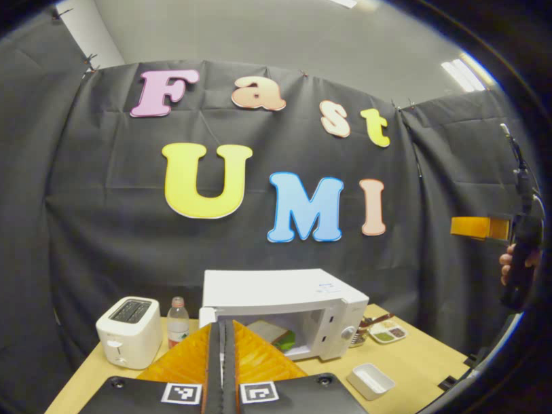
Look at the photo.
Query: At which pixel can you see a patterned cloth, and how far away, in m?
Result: I can't see the patterned cloth here.
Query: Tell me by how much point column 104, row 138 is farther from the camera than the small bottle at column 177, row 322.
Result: 0.196 m.
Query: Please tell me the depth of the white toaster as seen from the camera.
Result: 0.328 m.
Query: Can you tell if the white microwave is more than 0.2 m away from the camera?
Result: Yes.
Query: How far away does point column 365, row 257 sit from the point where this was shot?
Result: 1.039 m.
